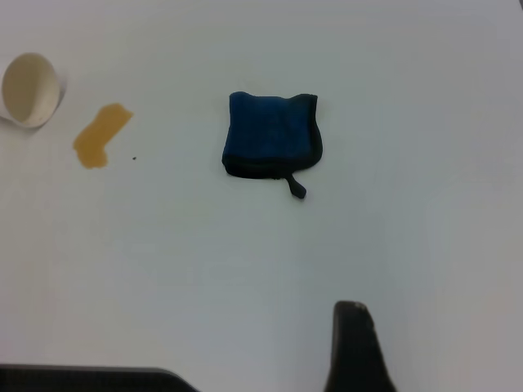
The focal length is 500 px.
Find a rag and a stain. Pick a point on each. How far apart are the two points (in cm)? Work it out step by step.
Rag: pixel (271, 135), depth ~ 59.2 cm
Stain: pixel (100, 135), depth ~ 61.8 cm
Offset in the image plane ~ 21.1 cm
Depth offset = 61.8 - 59.2 = 2.6 cm
Distance = sqrt(offset in the image plane**2 + depth offset**2) = sqrt(21.1**2 + 2.6**2) = 21.3 cm
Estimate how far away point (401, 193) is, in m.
0.552
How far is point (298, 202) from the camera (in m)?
0.551
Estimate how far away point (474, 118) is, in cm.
60.6
